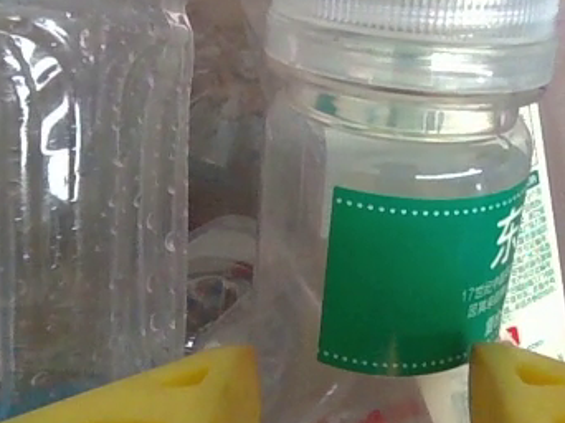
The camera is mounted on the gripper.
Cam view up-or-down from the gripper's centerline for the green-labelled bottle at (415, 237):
Up
